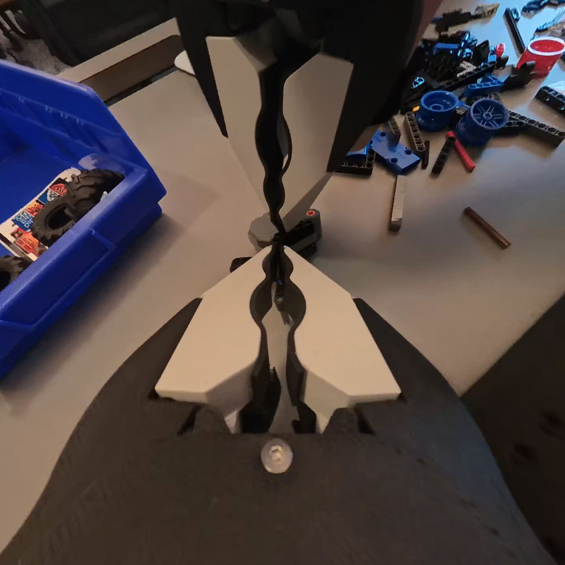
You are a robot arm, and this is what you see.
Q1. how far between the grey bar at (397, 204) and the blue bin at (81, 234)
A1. Roughly 23.3 cm.

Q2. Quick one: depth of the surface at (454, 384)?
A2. Roughly 15.3 cm.

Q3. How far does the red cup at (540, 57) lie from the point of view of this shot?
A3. Roughly 23.7 cm.

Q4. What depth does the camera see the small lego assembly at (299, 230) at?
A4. Roughly 17.7 cm.

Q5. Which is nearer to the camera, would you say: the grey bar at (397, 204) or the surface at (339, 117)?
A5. The surface at (339, 117).

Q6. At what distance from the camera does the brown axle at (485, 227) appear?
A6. Roughly 18.8 cm.

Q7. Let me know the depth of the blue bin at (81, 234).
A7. Roughly 17.5 cm.

